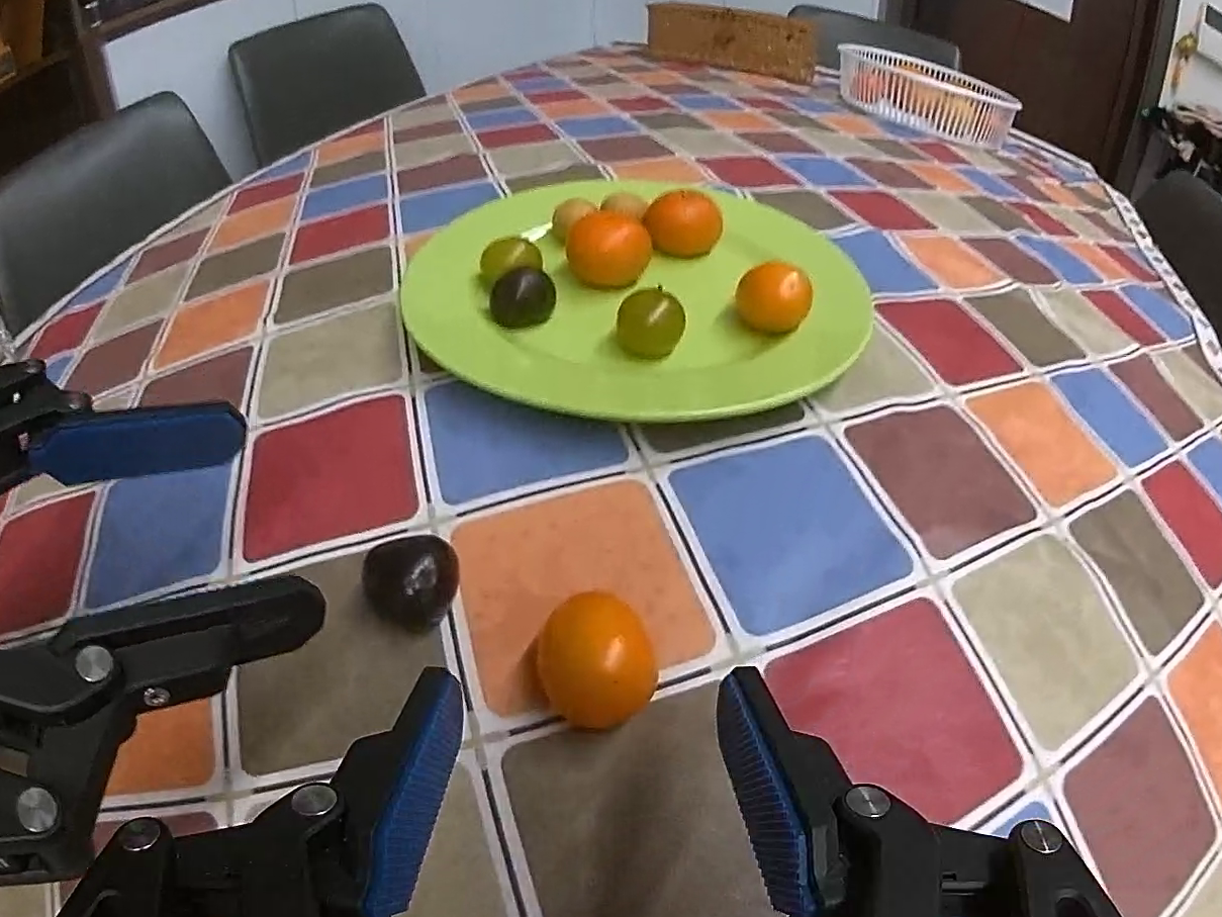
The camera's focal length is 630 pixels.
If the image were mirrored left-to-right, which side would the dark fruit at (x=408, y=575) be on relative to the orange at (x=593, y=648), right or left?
right

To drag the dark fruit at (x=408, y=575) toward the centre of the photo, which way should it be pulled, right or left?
right

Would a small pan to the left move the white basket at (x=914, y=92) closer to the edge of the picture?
yes

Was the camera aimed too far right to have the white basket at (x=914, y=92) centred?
no

